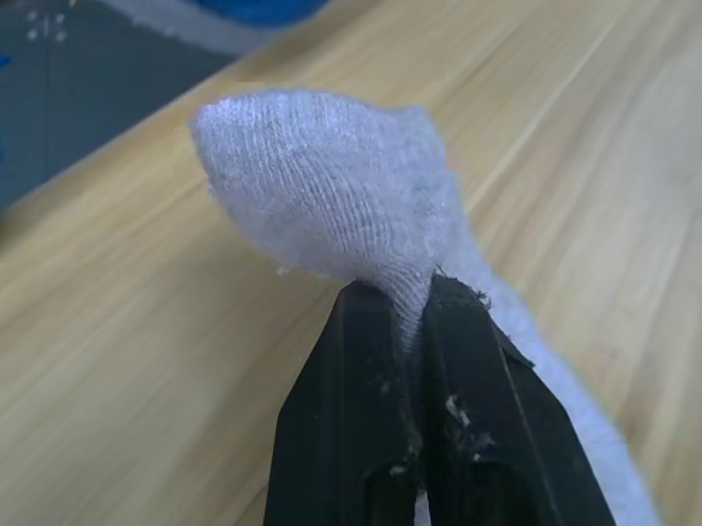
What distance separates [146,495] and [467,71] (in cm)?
20.4

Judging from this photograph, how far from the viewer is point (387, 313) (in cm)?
7.5

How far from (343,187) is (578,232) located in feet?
0.534

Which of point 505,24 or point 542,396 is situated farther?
point 505,24

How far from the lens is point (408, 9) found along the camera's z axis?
251 mm

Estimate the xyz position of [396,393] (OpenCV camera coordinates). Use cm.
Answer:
(0.5, 1.5, 6.4)

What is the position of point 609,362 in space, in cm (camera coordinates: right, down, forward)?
(8.8, 3.4, 19.2)

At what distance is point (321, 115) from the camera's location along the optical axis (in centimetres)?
9.1

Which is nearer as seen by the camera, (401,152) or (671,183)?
(401,152)

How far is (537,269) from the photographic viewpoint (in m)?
0.204

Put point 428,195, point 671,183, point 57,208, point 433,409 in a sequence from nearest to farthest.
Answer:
point 433,409 < point 428,195 < point 57,208 < point 671,183

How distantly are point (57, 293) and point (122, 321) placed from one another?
0.020m

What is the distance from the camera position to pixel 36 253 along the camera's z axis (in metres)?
0.156

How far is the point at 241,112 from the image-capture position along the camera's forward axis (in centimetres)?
8.8

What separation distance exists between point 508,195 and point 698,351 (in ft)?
0.294

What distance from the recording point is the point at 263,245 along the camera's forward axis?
0.312 feet

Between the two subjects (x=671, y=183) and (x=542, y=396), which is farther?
(x=671, y=183)

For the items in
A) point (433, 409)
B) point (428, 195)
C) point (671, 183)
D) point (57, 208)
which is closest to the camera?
point (433, 409)

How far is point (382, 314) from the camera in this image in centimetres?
7.5

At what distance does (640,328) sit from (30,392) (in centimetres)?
19.6

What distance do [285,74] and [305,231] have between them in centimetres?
14.0

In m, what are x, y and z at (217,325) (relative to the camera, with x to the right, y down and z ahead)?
(-0.038, 0.018, 0.159)

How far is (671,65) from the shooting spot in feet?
0.952
